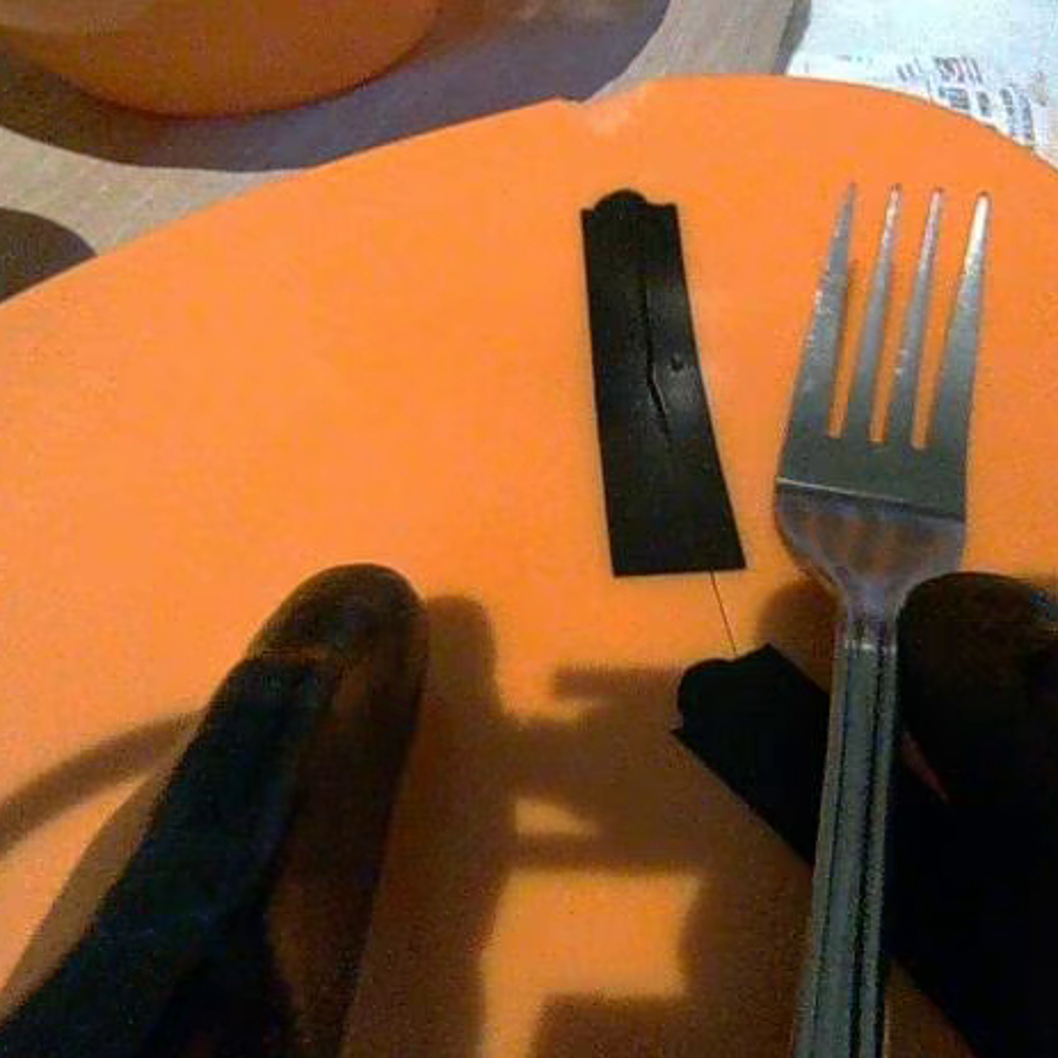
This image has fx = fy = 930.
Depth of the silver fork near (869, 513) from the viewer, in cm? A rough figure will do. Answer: 11 centimeters
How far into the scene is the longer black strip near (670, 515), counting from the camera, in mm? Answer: 119 millimeters
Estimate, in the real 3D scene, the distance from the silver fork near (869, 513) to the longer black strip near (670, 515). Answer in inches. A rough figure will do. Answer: 1 inch
